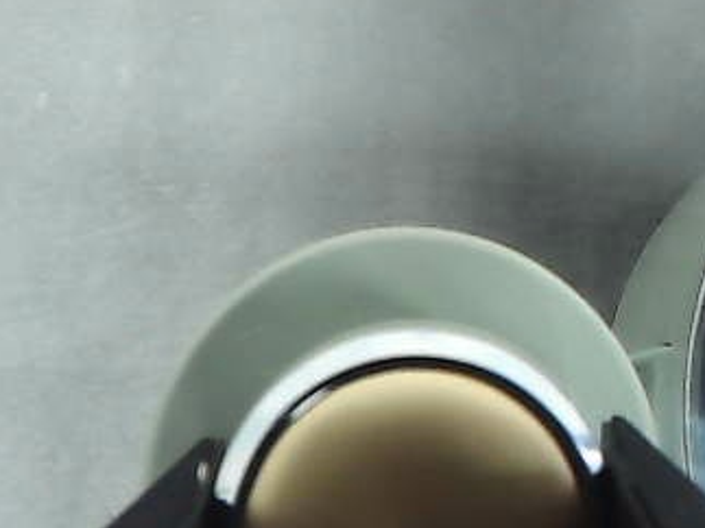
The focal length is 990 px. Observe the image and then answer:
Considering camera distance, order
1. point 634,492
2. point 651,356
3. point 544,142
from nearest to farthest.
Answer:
point 634,492 < point 651,356 < point 544,142

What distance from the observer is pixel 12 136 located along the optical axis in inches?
17.36

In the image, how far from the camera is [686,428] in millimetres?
258

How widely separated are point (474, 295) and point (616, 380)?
0.027 meters

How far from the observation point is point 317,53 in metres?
0.432

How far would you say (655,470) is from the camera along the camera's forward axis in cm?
10.9

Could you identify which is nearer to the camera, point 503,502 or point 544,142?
point 503,502

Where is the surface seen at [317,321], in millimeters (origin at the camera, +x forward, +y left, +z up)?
(124, 4, -7)

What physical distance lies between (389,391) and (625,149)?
327mm

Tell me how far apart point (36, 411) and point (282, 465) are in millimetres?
334

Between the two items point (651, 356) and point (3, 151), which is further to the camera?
point (3, 151)

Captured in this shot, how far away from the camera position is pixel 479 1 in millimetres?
428

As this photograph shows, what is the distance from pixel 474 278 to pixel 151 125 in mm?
331

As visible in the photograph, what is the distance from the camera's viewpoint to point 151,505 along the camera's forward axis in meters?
0.106

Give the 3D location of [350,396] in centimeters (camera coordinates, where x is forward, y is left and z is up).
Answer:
(10.8, 0.0, -1.4)

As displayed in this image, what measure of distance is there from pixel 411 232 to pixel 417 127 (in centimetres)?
30.1

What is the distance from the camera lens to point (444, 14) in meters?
0.429

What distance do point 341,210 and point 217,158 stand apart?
0.193ft

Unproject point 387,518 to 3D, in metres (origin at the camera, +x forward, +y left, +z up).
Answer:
(0.107, -0.004, -0.027)

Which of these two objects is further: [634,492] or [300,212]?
[300,212]

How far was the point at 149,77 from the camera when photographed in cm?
43.9

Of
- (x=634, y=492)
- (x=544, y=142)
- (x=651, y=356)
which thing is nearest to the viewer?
(x=634, y=492)

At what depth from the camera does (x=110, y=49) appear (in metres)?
0.443
